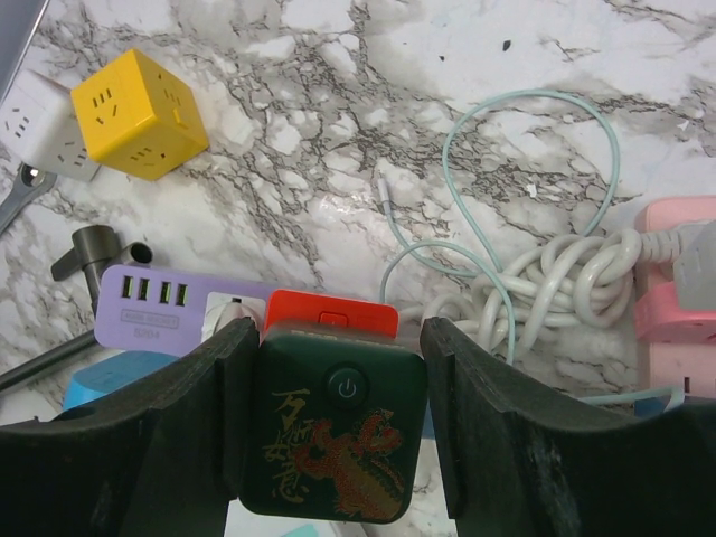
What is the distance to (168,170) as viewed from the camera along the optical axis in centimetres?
34.1

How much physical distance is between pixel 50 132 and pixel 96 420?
0.334 meters

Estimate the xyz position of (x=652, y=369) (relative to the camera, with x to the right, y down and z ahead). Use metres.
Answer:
(0.147, 0.050, 0.218)

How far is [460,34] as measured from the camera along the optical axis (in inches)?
11.22

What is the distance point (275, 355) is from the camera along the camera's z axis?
5.36 inches

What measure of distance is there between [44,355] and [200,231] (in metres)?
0.159

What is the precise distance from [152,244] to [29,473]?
1.073 feet

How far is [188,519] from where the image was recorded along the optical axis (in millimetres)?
84

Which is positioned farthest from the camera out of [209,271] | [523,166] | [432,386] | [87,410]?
[209,271]

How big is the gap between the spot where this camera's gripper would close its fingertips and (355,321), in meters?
0.038

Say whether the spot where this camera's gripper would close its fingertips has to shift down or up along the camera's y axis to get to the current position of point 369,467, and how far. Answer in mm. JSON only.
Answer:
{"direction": "down", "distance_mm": 43}

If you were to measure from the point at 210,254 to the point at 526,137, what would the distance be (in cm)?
23.3

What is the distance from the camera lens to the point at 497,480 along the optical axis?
0.070m

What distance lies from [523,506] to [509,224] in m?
0.224

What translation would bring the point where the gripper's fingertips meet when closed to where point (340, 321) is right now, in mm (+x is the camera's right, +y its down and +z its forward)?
(-3, 2, 37)

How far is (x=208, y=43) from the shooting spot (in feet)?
1.129

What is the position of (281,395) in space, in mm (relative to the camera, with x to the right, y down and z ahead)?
(-25, 38, 135)

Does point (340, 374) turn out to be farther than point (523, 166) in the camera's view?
No

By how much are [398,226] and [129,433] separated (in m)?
0.238

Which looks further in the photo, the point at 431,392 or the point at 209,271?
the point at 209,271

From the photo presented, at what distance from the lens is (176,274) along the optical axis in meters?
0.252

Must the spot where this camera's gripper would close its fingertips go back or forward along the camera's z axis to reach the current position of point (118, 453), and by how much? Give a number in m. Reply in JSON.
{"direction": "back", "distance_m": 0.089}

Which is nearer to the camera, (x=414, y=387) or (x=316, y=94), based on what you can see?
(x=414, y=387)

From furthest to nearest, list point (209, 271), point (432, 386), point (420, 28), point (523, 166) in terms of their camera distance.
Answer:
1. point (209, 271)
2. point (420, 28)
3. point (523, 166)
4. point (432, 386)

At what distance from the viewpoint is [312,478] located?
0.137m

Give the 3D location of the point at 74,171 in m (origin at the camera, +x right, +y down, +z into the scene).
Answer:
(-0.231, -0.080, 0.350)

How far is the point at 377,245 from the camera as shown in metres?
0.291
